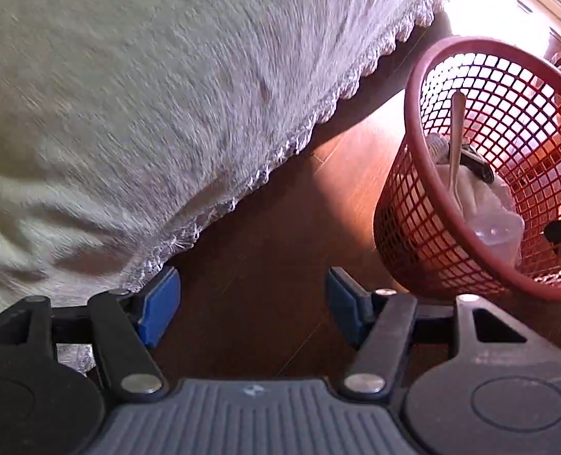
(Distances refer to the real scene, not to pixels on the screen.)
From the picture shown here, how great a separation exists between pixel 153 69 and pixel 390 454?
0.21m

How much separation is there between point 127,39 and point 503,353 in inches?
8.66

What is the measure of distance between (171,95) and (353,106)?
1.560 ft

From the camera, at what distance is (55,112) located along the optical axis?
17.5 cm

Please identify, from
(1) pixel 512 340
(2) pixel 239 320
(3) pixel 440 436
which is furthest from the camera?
(2) pixel 239 320

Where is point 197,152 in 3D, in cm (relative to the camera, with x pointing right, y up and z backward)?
(-5.1, 4.6, -23.0)

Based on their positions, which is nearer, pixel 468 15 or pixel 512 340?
pixel 512 340

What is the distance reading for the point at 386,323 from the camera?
8.7cm

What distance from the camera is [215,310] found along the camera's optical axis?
56.7 cm

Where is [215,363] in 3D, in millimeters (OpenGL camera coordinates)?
(-96, -207, -548)

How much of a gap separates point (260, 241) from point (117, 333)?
515 millimetres

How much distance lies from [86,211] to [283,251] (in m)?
0.42

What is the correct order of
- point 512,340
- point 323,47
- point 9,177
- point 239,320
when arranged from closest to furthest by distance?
point 512,340, point 9,177, point 323,47, point 239,320

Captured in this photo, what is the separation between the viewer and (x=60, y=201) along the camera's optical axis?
0.18m

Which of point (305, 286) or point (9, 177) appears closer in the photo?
point (9, 177)

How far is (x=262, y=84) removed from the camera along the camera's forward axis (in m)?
0.24

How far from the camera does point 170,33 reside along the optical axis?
194 millimetres

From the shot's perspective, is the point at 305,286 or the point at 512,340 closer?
the point at 512,340

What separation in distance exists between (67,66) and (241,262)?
0.44 meters

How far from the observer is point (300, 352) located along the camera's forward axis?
0.56 meters

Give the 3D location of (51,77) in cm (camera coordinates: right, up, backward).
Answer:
(-12.6, 8.0, -17.2)

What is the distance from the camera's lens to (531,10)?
830mm

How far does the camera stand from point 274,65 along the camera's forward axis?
242 mm
